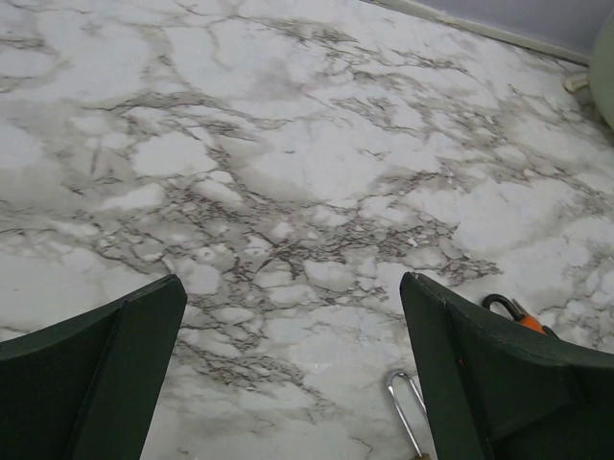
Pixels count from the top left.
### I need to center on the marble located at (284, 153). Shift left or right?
Left

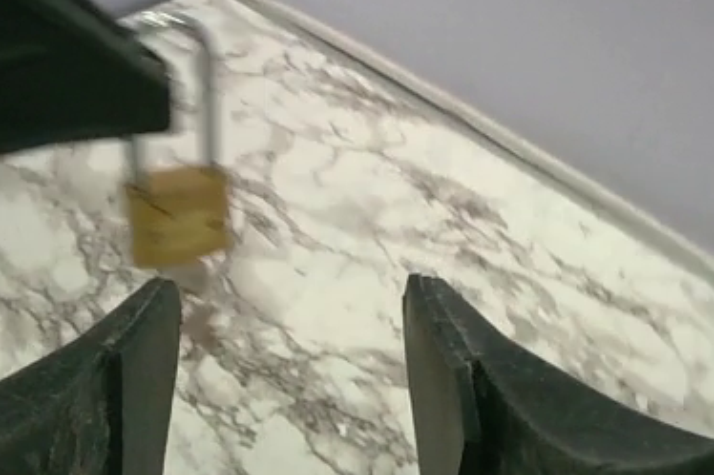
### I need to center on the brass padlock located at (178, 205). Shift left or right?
Left

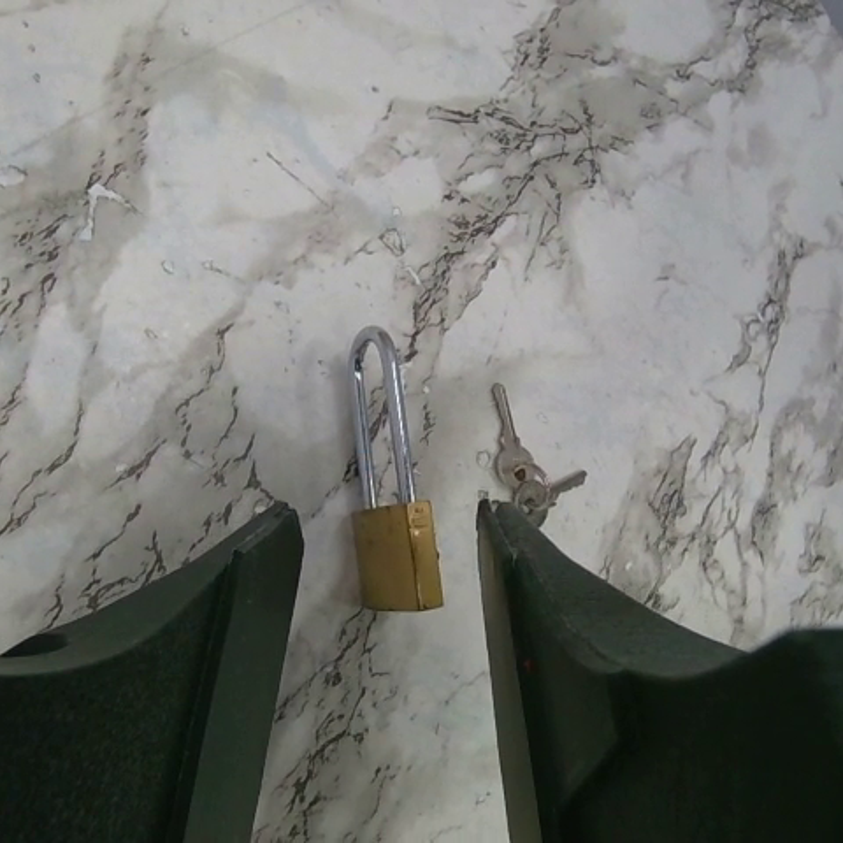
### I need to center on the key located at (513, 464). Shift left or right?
Right

